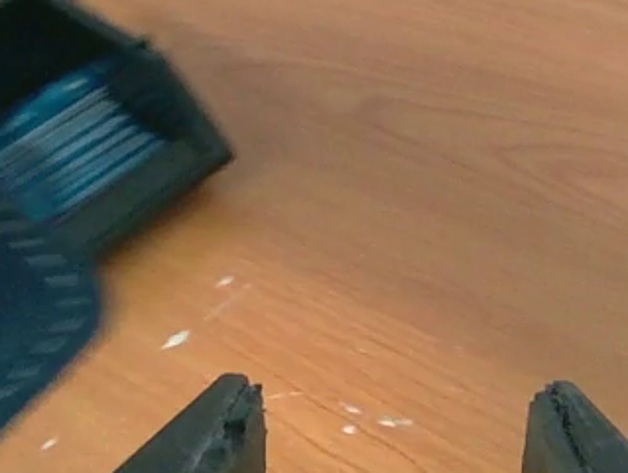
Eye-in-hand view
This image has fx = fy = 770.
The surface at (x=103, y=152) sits 18.0 in from the camera.
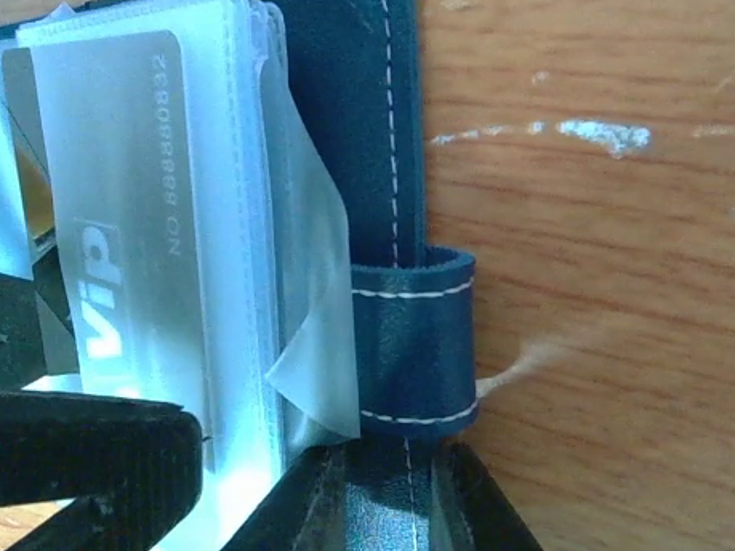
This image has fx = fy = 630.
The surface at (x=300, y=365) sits 3.5 in from the camera.
